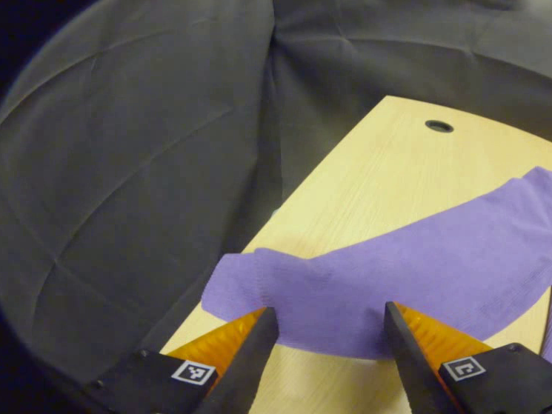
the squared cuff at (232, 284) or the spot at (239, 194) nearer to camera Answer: The squared cuff at (232, 284) is closer to the camera.
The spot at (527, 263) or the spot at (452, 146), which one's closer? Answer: The closer one is the spot at (527, 263).
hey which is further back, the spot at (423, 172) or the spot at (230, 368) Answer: The spot at (423, 172) is the farther one.
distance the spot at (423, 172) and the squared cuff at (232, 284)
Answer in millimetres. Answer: The distance is about 278mm.
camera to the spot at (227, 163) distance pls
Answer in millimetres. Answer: The depth is 708mm.
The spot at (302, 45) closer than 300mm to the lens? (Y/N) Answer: N.
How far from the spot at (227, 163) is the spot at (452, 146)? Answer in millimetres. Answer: roughly 600mm
